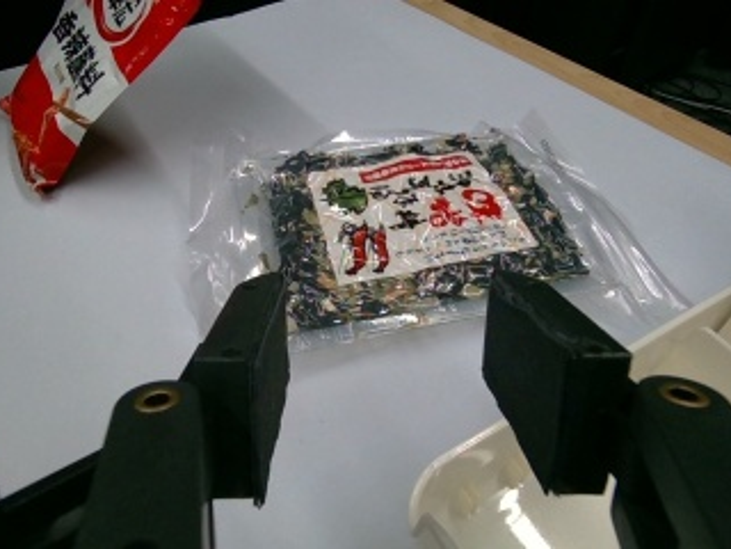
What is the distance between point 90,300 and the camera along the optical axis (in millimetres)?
284

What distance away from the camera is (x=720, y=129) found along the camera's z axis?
5.256ft

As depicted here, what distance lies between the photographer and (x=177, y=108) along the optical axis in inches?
16.57

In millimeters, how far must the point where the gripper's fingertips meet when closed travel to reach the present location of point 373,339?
154

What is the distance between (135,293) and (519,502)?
0.754 ft

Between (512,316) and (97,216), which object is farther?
(97,216)

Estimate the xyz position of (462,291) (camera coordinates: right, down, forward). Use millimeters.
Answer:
(52, 9, 272)

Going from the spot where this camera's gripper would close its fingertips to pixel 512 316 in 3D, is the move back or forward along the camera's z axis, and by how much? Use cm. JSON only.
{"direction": "back", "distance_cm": 2.4}

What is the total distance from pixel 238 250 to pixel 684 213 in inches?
11.42

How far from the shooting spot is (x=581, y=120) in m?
0.407

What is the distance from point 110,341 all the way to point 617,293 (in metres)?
0.279

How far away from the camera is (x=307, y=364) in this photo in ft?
0.834

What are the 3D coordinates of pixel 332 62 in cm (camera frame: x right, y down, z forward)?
(-3.2, -20.3, 47.6)

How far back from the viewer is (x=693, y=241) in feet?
1.042

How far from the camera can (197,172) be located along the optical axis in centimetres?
35.7

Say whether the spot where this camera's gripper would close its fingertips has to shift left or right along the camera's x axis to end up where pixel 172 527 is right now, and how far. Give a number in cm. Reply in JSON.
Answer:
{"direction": "left", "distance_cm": 2.3}

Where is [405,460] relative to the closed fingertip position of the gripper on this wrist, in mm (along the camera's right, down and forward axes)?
(14, 77, 110)

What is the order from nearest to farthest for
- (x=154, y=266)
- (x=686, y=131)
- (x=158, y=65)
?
(x=154, y=266)
(x=686, y=131)
(x=158, y=65)

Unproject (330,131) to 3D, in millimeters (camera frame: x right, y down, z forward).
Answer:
(-29, -115, 399)

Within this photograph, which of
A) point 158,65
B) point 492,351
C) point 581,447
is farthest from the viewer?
point 158,65

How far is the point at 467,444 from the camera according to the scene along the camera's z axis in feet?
0.566

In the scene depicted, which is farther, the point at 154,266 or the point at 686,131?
the point at 686,131

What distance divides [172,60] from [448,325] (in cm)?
39.5

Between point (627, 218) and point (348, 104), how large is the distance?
23.6 centimetres

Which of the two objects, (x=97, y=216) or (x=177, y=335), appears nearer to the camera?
(x=177, y=335)

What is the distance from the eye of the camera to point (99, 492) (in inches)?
2.01
